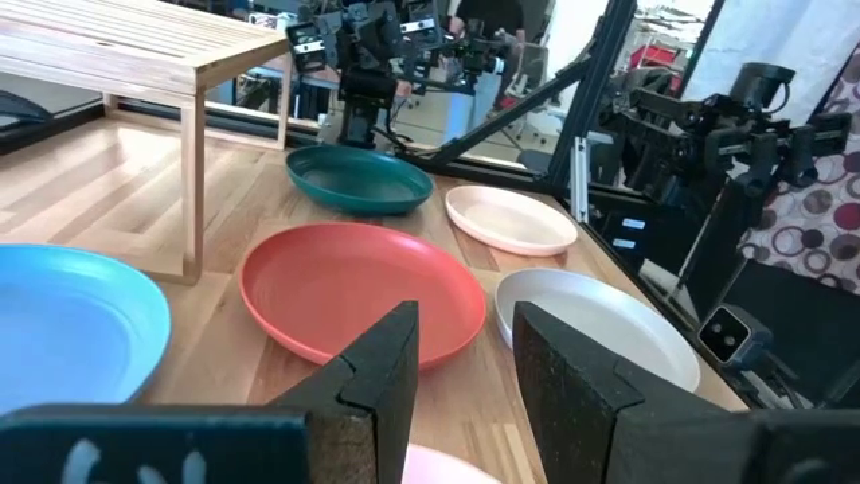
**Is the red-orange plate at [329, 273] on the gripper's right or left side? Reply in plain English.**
Left, as far as I can tell.

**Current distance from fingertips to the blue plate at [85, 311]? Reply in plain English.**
Estimated at 298 mm.

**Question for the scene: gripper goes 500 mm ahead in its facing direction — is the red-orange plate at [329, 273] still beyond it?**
No

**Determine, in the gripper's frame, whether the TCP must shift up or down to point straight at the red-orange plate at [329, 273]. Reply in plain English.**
It's down in the gripper's frame.

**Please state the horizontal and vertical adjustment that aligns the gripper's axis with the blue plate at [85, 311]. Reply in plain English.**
Move 240 mm left and 83 mm down.

